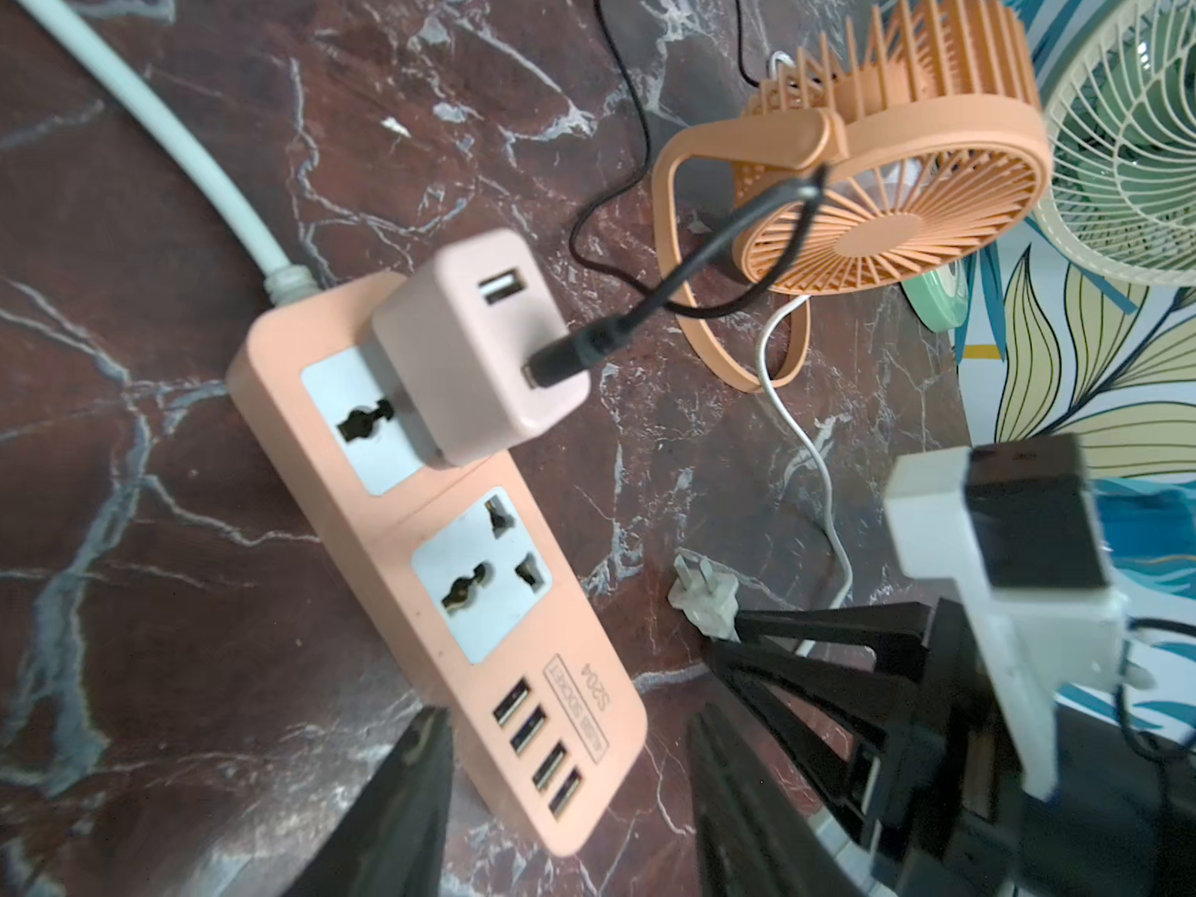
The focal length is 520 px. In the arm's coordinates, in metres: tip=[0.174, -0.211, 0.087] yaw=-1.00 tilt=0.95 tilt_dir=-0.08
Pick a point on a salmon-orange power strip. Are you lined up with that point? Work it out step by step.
Salmon-orange power strip: at (471, 583)
Going straight down, the gripper lands at: (436, 681)
Gap right in the picture ≈ 0.009 m
Gap up in the picture ≈ 0.023 m
Picture right, in the arm's axes = (cos(yaw), sin(yaw)) = (cos(-1.00), sin(-1.00)) = (0.540, -0.841)
Picture up, in the arm's axes = (-sin(yaw), cos(yaw)) = (0.841, 0.540)
Move = gap right × picture right + gap up × picture up = 0.009 × (0.540, -0.841) + 0.023 × (0.841, 0.540) = (0.024, 0.005) m
Goal = tip + move = (0.174, -0.211) + (0.024, 0.005) = (0.198, -0.206) m
Length of the move = √(0.024² + 0.005²) = 0.025 m
Lined up (within 0.02 m)? 0.025 ≥ 0.02, so no
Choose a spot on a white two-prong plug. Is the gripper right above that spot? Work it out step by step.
White two-prong plug: at (705, 598)
Going straight down, the gripper lands at: (436, 681)
Gap right in the picture ≈ 0.143 m
Gap up in the picture ≈ 0.014 m
Picture right, in the arm's axes = (cos(yaw), sin(yaw)) = (cos(-1.00), sin(-1.00)) = (0.540, -0.841)
Picture up, in the arm's axes = (-sin(yaw), cos(yaw)) = (0.841, 0.540)
Move = gap right × picture right + gap up × picture up = 0.143 × (0.540, -0.841) + 0.014 × (0.841, 0.540) = (0.089, -0.113) m
Goal = tip + move = (0.174, -0.211) + (0.089, -0.113) = (0.263, -0.324) m
Length of the move = √(0.089² + (-0.113)²) = 0.144 m
Lined up (within 0.02 m)? 0.144 ≥ 0.02, so no
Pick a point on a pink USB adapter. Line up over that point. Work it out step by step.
Pink USB adapter: at (478, 348)
Going straight down, the gripper lands at: (436, 681)
Gap right in the picture ≈ -0.019 m (measured parallel to the ground, though from here the point appears right of the landing spot)
Gap up in the picture ≈ 0.065 m
Picture right, in the arm's axes = (cos(yaw), sin(yaw)) = (cos(-1.00), sin(-1.00)) = (0.540, -0.841)
Picture up, in the arm's axes = (-sin(yaw), cos(yaw)) = (0.841, 0.540)
Move = gap right × picture right + gap up × picture up = -0.019 × (0.540, -0.841) + 0.065 × (0.841, 0.540) = (0.044, 0.051) m
Goal = tip + move = (0.174, -0.211) + (0.044, 0.051) = (0.218, -0.160) m
Length of the move = √(0.044² + 0.051²) = 0.067 m
Lined up before the move (within 0.02 m)? 0.067 ≥ 0.02, so no
